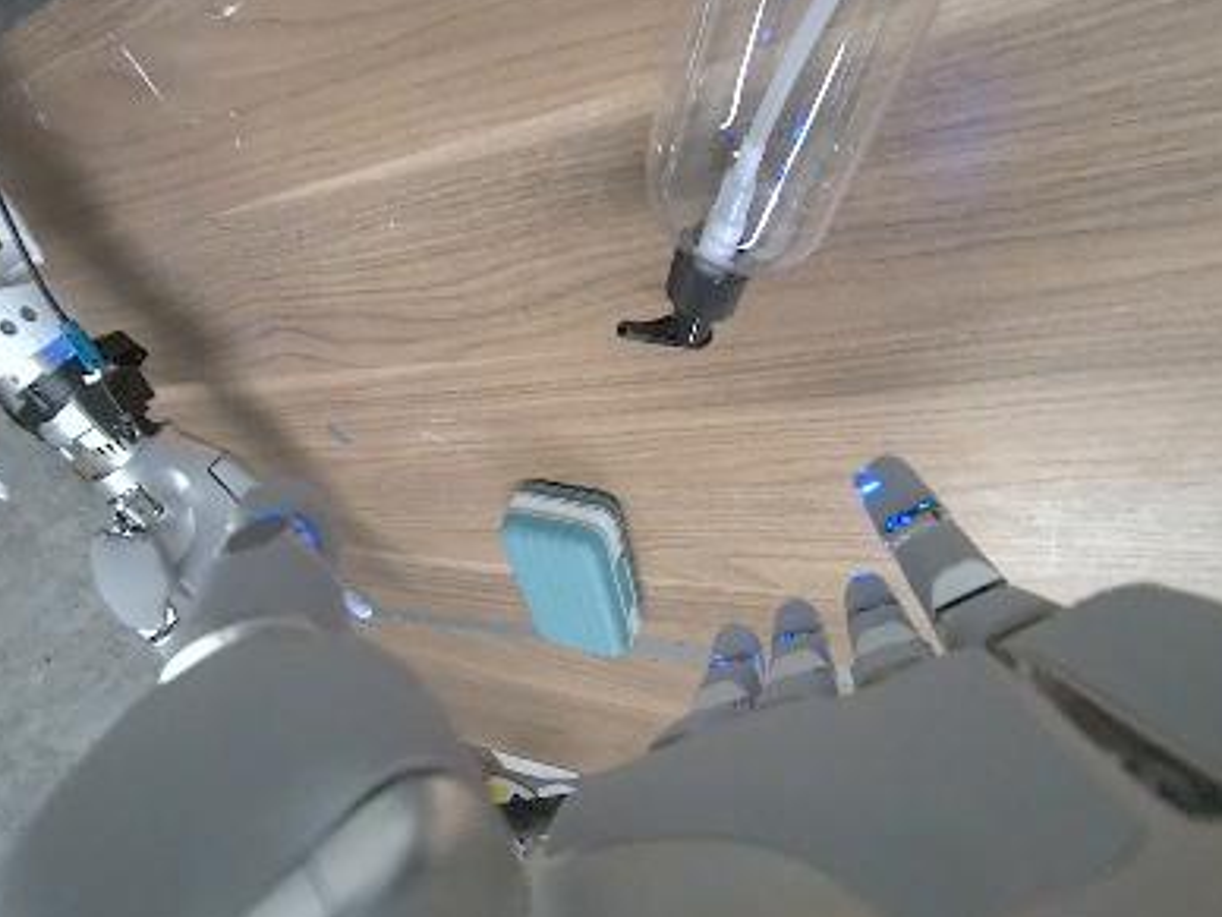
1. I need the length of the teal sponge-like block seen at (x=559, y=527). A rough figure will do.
About 5 inches
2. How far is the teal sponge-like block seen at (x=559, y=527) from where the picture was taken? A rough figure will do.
About 17 inches
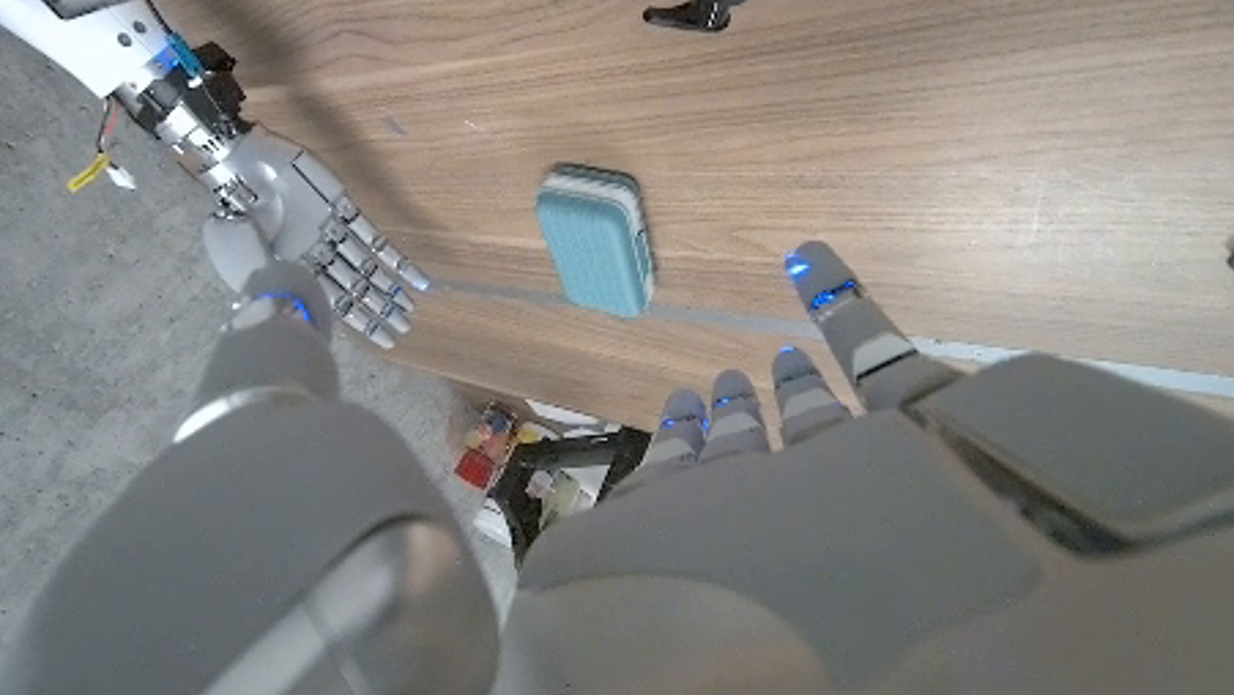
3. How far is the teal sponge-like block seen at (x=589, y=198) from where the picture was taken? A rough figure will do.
About 17 inches
